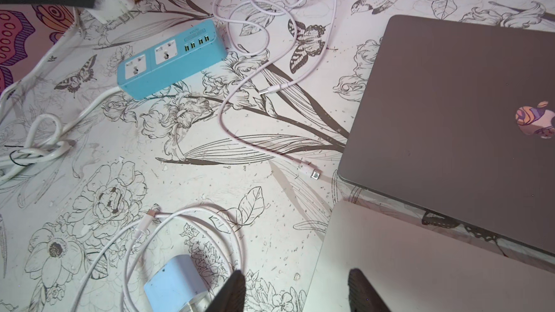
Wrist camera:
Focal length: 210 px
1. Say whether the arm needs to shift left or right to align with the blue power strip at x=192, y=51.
left
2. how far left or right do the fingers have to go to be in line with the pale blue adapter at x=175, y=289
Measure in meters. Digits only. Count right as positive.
-0.110
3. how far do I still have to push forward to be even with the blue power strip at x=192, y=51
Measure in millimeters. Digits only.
266
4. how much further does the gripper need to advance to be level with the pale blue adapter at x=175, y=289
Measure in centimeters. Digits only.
6.2
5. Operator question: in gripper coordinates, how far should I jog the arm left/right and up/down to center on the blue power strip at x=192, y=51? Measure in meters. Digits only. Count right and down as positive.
-0.147, -0.084
